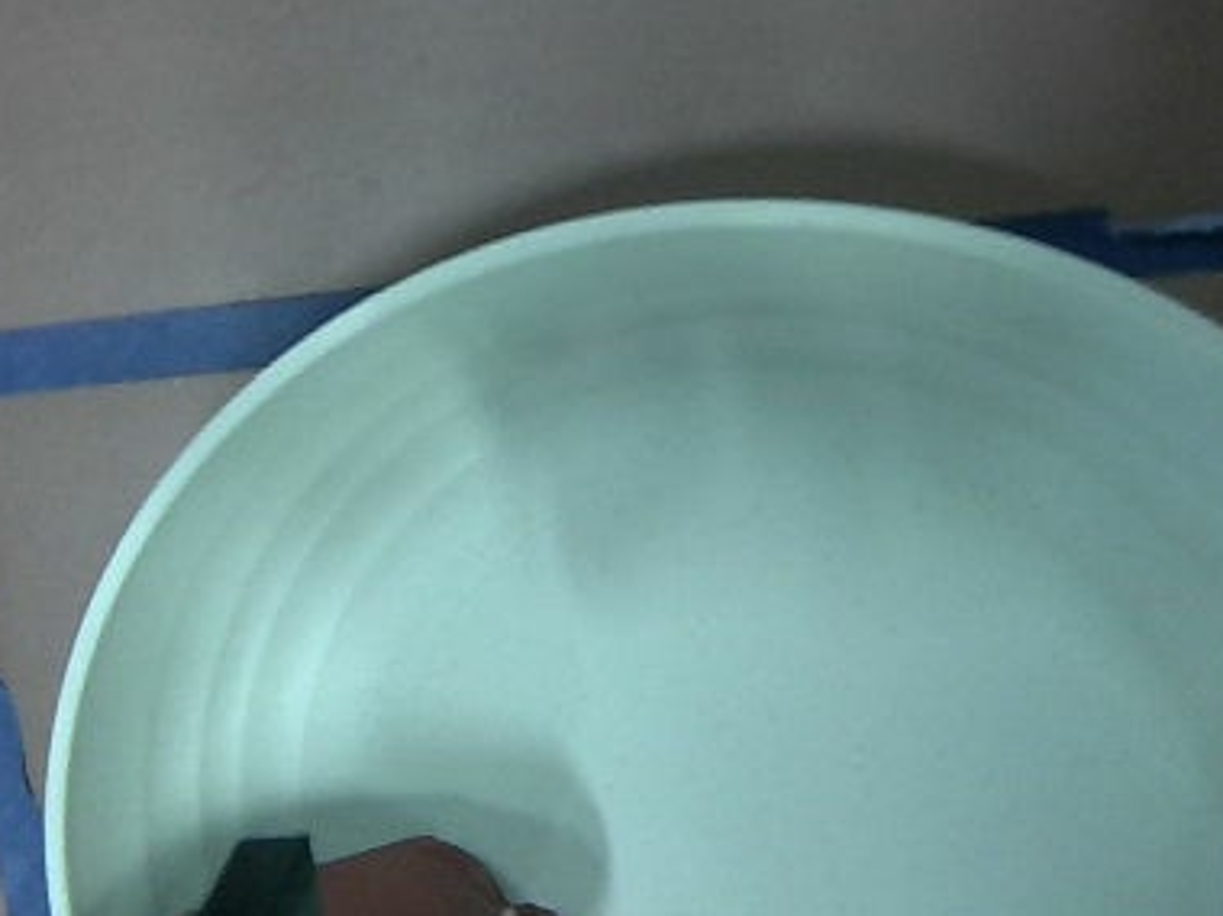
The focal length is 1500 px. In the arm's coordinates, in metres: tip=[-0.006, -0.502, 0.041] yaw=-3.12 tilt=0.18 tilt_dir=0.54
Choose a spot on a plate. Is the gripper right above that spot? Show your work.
Plate: at (850, 595)
Spot straight below the gripper: (795, 675)
Offset right in the picture ≈ 0.007 m
Offset up in the picture ≈ 0.012 m
Picture right, in the arm's axes = (cos(yaw), sin(yaw)) = (cos(-3.12), sin(-3.12)) = (-1.000, -0.022)
Picture up, in the arm's axes = (-sin(yaw), cos(yaw)) = (0.022, -1.000)
Move = offset right × picture right + offset up × picture up = 0.007 × (-1.000, -0.022) + 0.012 × (0.022, -1.000) = (-0.007, -0.012) m
Goal = tip + move = (-0.006, -0.502) + (-0.007, -0.012) = (-0.013, -0.514) m
Distance to move = √((-0.007)² + (-0.012)²) = 0.014 m
Lined up (within 0.02 m)? 0.014 < 0.02, so yes
